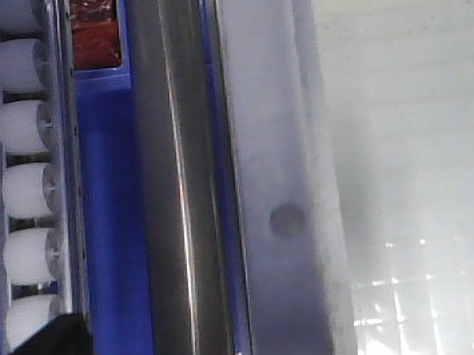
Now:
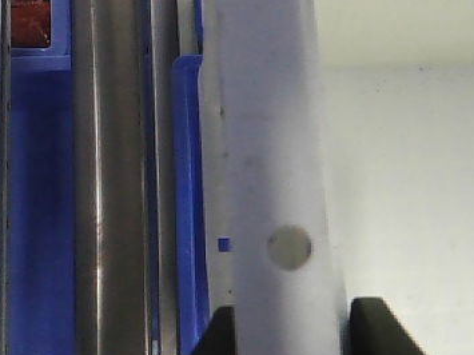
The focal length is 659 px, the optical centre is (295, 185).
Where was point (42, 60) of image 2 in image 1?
[110, 80]
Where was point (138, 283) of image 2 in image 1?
[217, 310]
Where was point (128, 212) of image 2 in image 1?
[202, 234]
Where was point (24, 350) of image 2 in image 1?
out of view
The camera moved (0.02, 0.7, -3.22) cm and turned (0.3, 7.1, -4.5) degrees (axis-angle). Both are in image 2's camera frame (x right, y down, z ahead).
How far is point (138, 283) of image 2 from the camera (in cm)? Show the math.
Same point in image 1: (217, 310)
Lens distortion: small
Without the rotation = (217, 310) rotated by (-0.3, -7.1, 4.5) degrees = (122, 307)
Shift in y = 307 - 283 = 24 px
Pixels from centre = 307 - 185 = 122 px
Depth = (focal length * move down - pixels from centre * move ahead) / shift = (659 * 0.7 - 122 * (-3.22)) / 24 = (461.3 - (-392.84)) / 24 = 854.14 / 24 = 35.6 cm
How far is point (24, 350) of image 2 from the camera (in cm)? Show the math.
Same point in image 1: out of view, so can't triangulate
Depth by eye ~ 82.7 cm
